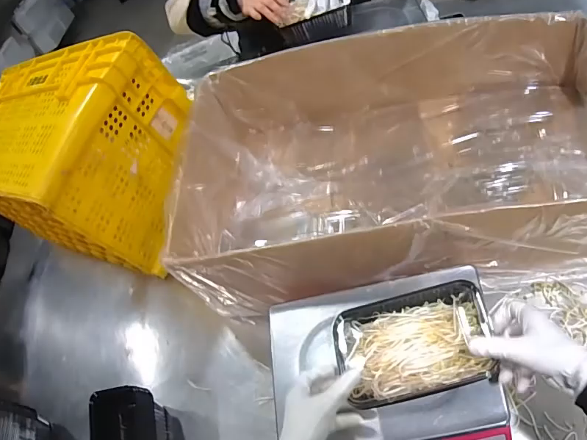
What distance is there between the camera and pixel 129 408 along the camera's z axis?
0.723 metres

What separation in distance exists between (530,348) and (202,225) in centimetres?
53.8

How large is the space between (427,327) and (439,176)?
35.2cm

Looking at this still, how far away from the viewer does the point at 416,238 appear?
0.543 metres

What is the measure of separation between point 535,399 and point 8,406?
0.952 m

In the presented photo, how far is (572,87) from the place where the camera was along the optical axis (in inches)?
30.11

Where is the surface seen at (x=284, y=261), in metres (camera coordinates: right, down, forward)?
(-0.012, 0.055, 0.606)

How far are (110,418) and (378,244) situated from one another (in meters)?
0.555

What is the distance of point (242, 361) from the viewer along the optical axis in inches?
28.61

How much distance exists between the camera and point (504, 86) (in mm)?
823

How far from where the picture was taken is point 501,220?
1.666 feet

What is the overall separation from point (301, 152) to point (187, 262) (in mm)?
362

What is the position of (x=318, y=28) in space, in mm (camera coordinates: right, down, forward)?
(41, -426, 941)

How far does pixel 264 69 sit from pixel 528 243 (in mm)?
575

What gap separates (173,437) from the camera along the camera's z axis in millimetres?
706

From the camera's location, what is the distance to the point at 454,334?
47.0 cm

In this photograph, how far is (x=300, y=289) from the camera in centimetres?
65.1

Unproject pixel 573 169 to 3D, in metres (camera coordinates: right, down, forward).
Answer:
(0.489, -0.109, 0.694)
